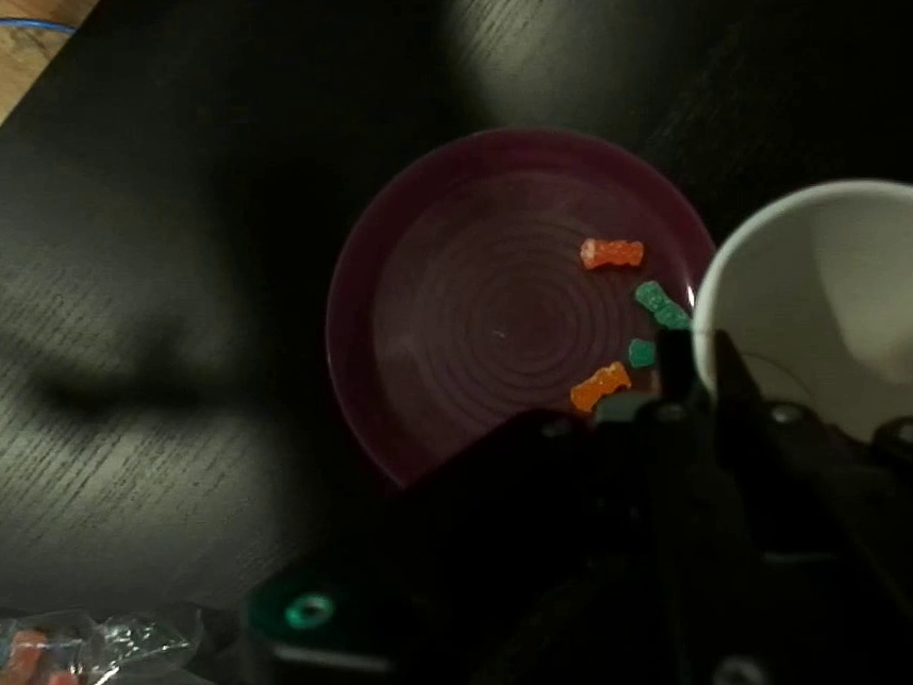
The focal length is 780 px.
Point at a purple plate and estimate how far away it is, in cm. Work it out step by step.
Pixel: (474, 321)
Opposite edges: (342, 410), (641, 161)
Apparent size = sqrt((641 - 342)**2 + (410 - 161)**2) = 389 px
Real size ~ 18.1 cm
Distance = focal length * real size / apparent size = 780 * 18.1 / 389 = 36.3 cm
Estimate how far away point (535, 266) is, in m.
0.377
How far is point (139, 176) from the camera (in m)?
0.378
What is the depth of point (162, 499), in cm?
36.2
